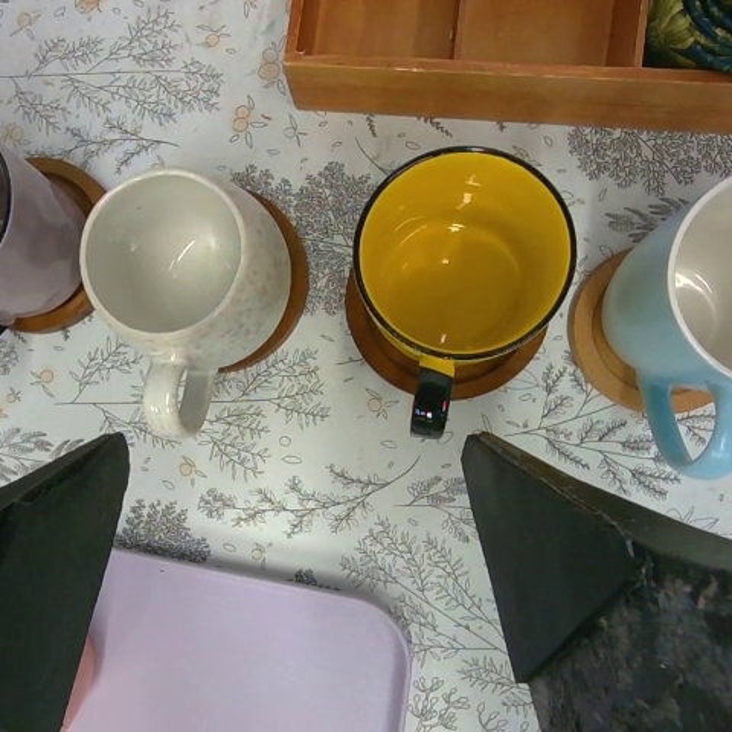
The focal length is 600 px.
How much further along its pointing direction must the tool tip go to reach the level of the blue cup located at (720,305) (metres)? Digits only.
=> 0.135
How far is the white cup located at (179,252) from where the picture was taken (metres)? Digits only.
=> 0.336
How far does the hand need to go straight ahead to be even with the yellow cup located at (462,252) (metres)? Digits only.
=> 0.176
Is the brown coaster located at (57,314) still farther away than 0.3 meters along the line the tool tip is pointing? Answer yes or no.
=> no
